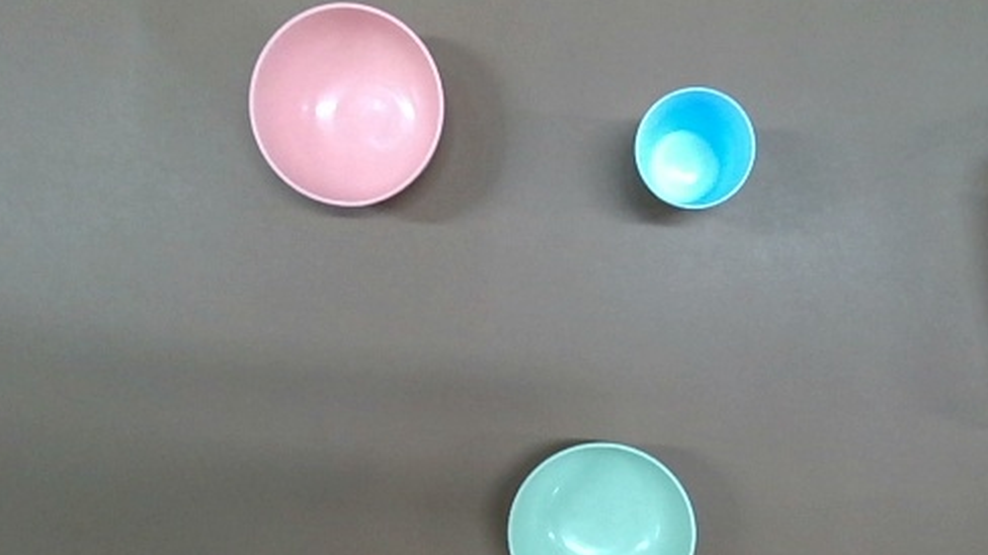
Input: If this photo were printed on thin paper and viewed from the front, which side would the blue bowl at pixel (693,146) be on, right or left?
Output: Right.
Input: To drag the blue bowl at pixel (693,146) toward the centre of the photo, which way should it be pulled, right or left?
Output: Left.
